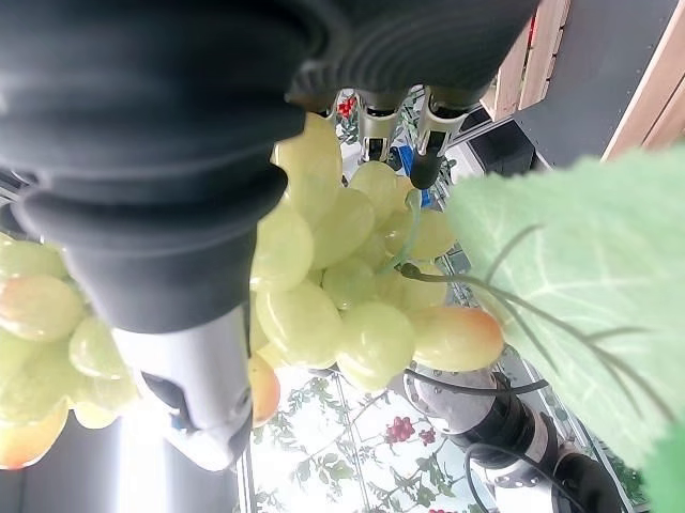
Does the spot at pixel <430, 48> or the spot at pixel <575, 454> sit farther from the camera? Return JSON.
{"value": "spot at pixel <575, 454>"}
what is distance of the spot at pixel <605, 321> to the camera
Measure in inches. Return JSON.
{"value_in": 4}
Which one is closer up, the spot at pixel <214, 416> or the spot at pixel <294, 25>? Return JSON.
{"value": "spot at pixel <294, 25>"}
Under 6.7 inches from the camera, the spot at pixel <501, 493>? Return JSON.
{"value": false}
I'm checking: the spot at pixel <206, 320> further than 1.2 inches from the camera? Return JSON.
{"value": true}
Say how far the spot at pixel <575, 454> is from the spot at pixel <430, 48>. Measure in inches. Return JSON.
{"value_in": 15}
